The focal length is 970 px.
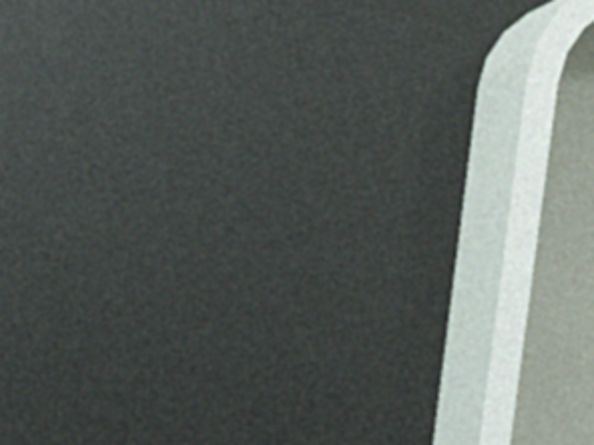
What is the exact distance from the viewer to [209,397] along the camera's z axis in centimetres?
18.2

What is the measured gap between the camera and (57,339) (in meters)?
0.181

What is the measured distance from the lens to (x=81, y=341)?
181 mm

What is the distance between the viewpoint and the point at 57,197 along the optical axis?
0.179 metres

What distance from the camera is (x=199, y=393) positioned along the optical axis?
182 millimetres

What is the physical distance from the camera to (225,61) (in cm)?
17.5

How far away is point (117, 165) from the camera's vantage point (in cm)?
17.8

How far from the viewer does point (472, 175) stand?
17.1cm
